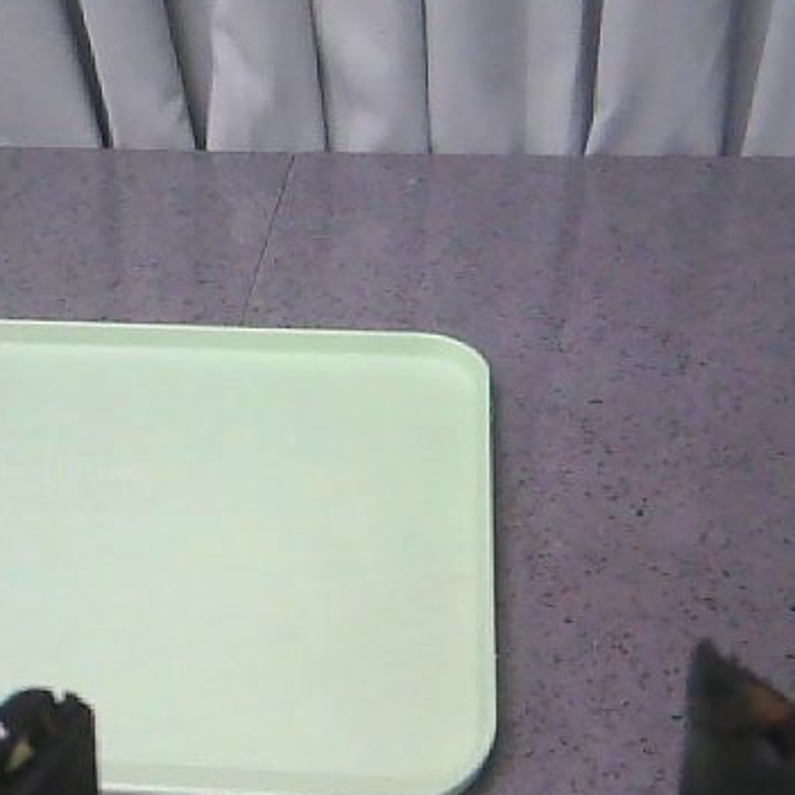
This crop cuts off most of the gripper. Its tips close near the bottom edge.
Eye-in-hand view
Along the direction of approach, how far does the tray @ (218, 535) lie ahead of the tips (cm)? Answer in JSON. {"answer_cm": 30.1}
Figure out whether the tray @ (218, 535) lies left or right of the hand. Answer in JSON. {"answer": "left"}
